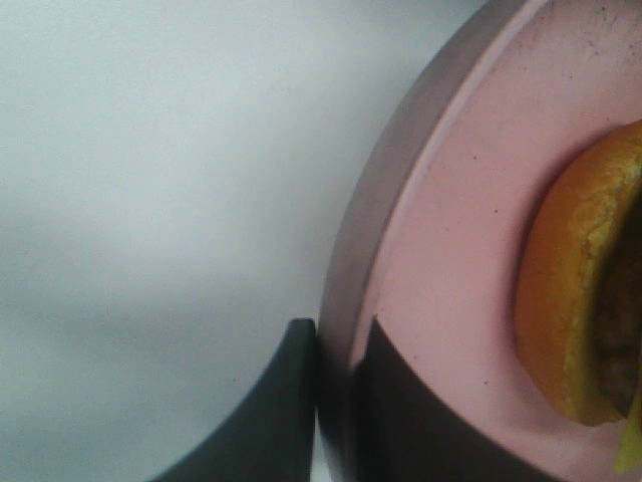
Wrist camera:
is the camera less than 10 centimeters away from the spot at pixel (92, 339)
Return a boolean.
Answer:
False
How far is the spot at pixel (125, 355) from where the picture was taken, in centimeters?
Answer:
About 20.5 centimeters
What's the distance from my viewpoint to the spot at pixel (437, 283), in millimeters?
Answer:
About 129 millimeters
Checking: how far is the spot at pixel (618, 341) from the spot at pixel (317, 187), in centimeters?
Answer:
About 13.5 centimeters
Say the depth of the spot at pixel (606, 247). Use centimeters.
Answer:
About 13.0 centimeters
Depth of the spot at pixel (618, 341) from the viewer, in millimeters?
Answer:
About 131 millimeters
